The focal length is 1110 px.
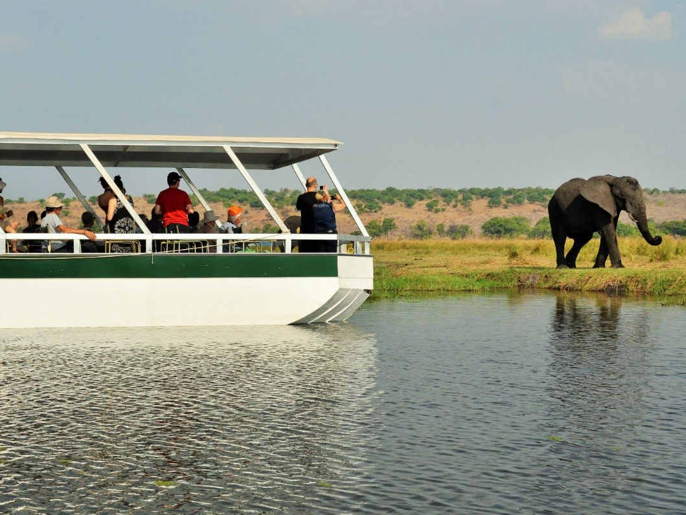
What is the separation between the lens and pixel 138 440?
8.34m

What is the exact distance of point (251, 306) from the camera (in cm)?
1656

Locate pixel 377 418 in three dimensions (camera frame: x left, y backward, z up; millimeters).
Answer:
(-284, -9263, -1345)

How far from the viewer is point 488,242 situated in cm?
5268

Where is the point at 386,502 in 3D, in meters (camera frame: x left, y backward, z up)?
(-0.26, -6.64, -1.46)

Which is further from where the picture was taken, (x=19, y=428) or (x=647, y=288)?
(x=647, y=288)

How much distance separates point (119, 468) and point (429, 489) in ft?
6.89

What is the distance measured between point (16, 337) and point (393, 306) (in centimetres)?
967

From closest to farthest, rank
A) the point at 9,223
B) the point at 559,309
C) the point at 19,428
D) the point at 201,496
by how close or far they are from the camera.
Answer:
the point at 201,496, the point at 19,428, the point at 9,223, the point at 559,309

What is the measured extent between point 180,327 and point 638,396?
25.2 ft

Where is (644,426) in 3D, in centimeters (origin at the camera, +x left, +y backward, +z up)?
(-244, -903, -137)

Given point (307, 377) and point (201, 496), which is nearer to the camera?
point (201, 496)

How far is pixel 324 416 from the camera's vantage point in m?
9.33

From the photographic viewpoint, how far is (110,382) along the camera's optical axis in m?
11.0

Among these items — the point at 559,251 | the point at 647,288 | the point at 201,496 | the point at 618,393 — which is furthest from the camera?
the point at 559,251

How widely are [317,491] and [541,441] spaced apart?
2.24 metres

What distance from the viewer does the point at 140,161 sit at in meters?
19.3

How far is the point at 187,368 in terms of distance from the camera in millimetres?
12085

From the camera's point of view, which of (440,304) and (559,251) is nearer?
(440,304)

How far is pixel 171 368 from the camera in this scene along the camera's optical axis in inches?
475

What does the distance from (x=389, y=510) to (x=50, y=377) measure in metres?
5.88

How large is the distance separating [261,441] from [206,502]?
1.68 meters

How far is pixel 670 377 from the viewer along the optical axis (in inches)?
466
